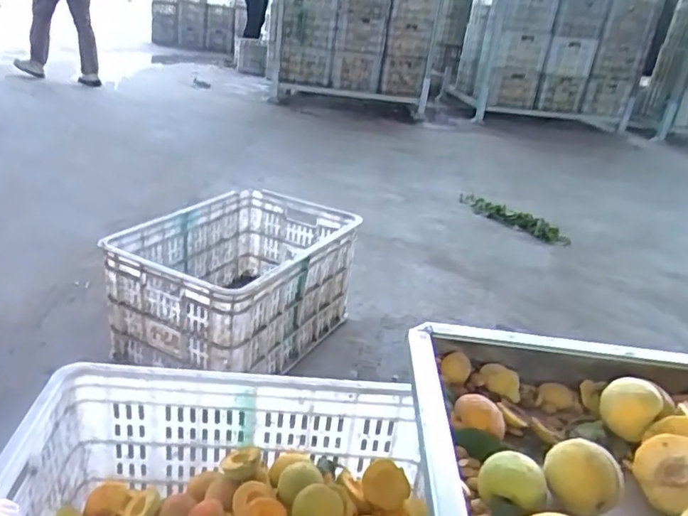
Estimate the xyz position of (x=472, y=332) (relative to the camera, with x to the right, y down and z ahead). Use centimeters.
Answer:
(13.1, 7.7, 59.1)

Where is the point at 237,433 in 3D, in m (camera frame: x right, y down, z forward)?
(-0.156, 0.257, 0.813)

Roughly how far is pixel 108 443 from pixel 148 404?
9.6 cm

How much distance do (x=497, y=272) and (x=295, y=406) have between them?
1.325 metres

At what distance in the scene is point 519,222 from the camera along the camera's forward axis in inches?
93.92

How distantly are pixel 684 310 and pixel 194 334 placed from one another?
5.447 feet

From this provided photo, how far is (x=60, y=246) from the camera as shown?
1.831 metres

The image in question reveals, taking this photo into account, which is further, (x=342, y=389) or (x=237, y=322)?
(x=237, y=322)

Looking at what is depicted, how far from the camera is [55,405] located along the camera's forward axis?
716mm

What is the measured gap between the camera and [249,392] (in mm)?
781

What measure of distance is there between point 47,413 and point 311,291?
27.25 inches

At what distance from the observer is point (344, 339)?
4.723ft

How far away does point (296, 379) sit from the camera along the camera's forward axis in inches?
30.93

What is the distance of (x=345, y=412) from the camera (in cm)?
80.6

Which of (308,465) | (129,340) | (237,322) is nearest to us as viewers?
(308,465)

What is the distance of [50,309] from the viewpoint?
142.3 centimetres

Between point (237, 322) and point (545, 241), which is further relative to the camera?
point (545, 241)

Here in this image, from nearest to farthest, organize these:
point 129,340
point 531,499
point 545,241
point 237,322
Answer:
point 531,499
point 237,322
point 129,340
point 545,241

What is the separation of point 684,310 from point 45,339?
1.942 m

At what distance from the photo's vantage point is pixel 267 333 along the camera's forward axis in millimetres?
1147

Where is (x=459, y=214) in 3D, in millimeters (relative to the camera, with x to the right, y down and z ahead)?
(487, -185, 2434)

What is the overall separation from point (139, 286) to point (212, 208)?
0.376 meters
